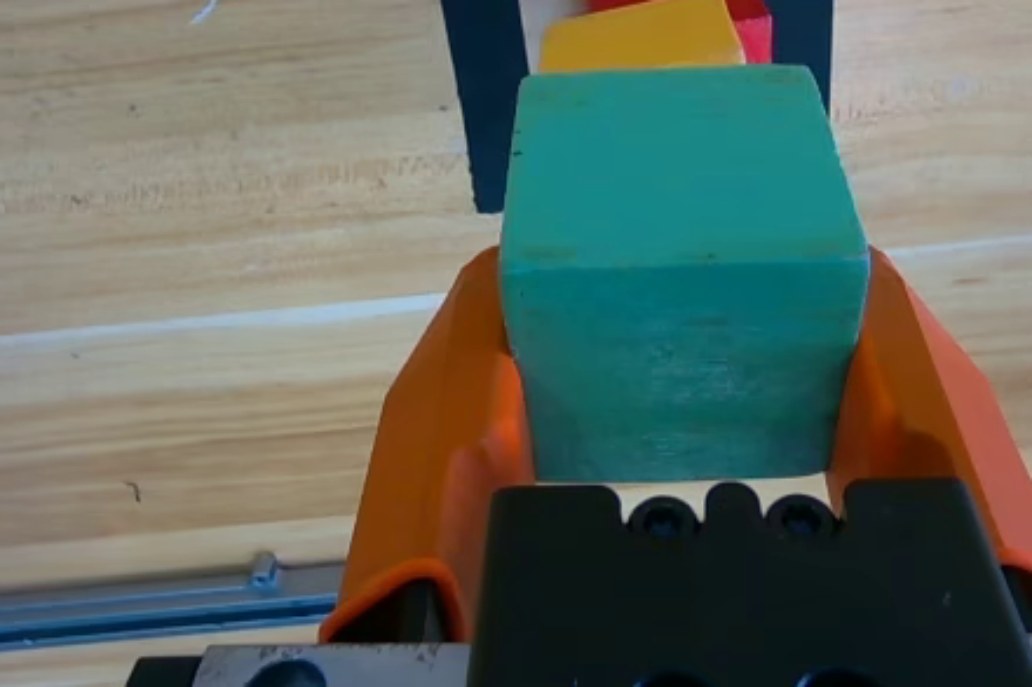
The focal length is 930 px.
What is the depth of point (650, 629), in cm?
6.6
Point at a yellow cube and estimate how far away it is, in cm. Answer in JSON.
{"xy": [674, 31], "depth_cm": 18.3}
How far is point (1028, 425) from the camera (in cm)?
32.3
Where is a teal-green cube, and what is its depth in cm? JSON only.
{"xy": [686, 259], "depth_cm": 10.0}
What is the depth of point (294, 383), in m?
0.300
